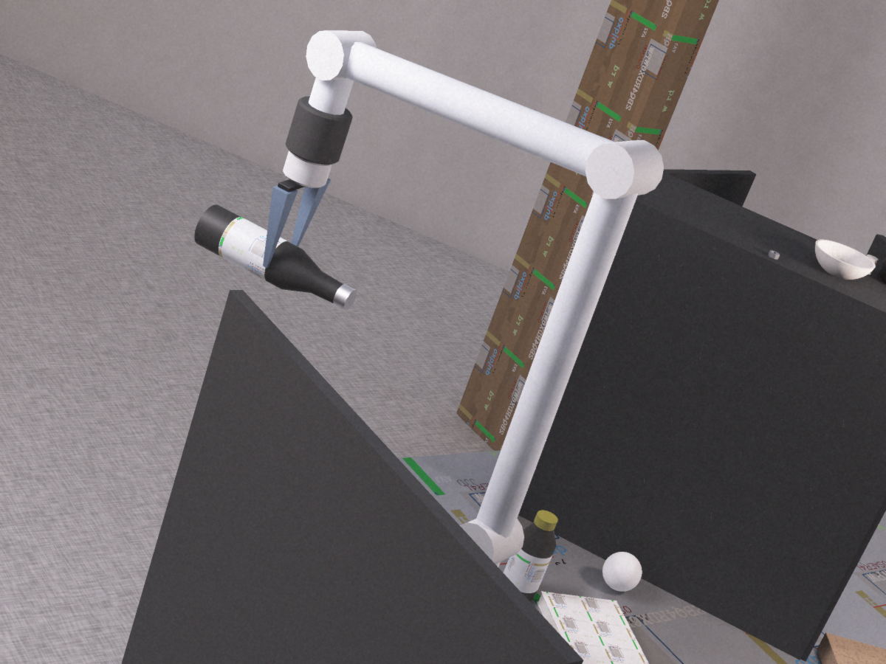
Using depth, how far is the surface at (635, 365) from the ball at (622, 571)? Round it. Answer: approx. 30 centimetres
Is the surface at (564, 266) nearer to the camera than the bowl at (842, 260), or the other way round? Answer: the bowl at (842, 260)
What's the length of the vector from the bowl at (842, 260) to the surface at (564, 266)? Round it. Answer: approx. 173 centimetres
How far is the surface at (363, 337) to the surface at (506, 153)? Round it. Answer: approx. 106 centimetres
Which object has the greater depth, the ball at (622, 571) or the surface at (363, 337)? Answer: the surface at (363, 337)
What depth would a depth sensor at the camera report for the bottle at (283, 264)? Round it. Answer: approx. 193 centimetres
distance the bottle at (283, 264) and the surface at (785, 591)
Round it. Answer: approx. 86 centimetres
